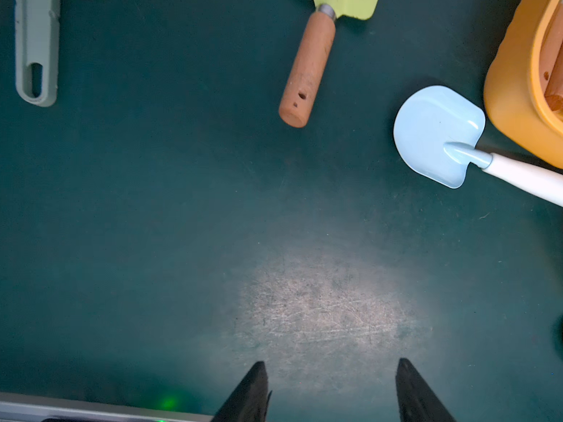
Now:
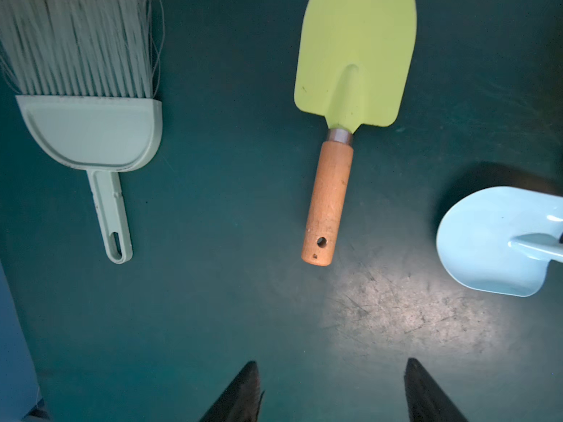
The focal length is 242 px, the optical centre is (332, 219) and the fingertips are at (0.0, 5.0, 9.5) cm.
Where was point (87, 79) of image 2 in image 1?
out of view
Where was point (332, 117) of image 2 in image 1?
out of view
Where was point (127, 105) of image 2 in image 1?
out of view
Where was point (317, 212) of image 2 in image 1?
[301, 67]
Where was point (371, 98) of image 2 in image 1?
out of view
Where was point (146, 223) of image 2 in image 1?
[86, 63]
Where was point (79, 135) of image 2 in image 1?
out of view
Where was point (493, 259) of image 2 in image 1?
[432, 154]
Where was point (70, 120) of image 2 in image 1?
out of view
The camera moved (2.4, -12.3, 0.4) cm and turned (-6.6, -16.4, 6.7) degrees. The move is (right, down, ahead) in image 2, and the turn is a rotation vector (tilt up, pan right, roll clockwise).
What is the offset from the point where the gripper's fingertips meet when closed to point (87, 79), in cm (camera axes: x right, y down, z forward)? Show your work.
In image 1: out of view, so can't triangulate
Estimated depth: about 18.9 cm
Right of the camera: about -19.1 cm
Down from the camera: about -10.4 cm
Offset = (right, down, depth) - fingertips = (-19.1, -10.4, 18.9) - (0.0, 5.0, 9.5) = (-19.1, -15.4, 9.4) cm
Between the fingers? no
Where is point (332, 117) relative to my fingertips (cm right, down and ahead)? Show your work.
In image 1: out of view, so can't triangulate
Estimated depth: about 17.1 cm
Right of the camera: about 0.0 cm
Down from the camera: about -6.8 cm
Offset = (right, down, depth) - fingertips = (0.0, -6.8, 17.1) - (0.0, 5.0, 9.5) = (0.0, -11.8, 7.6) cm
Between the fingers? no
